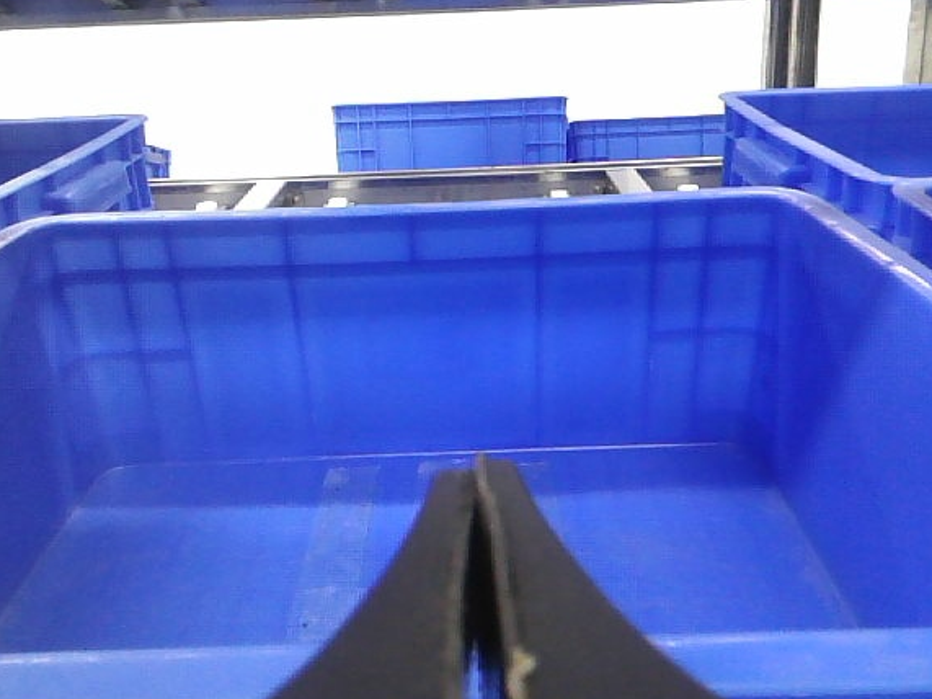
The side offset from the fingertips to the blue crate at (x=206, y=410) works out to 15.8 cm to the left.
The blue crate at (x=206, y=410) has a depth from the camera of 48.7 cm.
